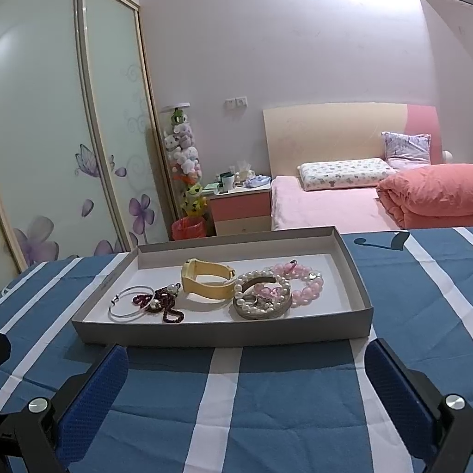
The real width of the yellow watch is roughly 7.0 cm.
